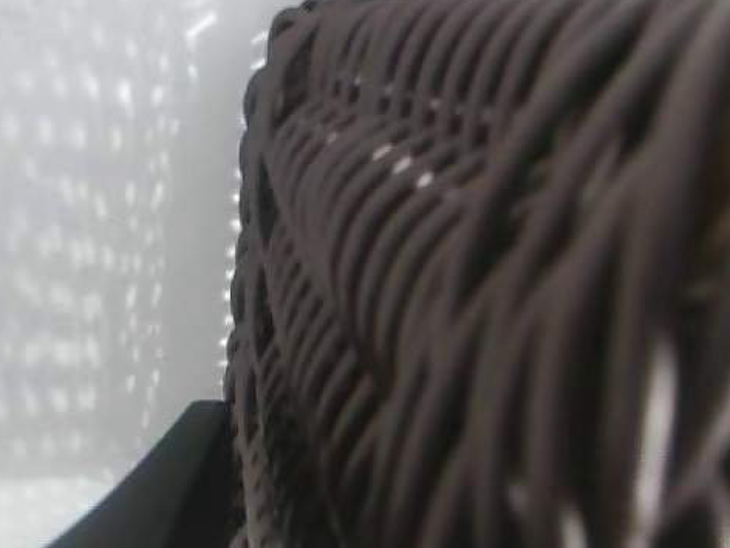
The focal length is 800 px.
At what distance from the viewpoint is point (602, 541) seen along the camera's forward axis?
66 millimetres

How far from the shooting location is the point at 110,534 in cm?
8.1

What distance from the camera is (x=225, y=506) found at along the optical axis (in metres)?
0.116

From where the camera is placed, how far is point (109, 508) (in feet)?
0.284
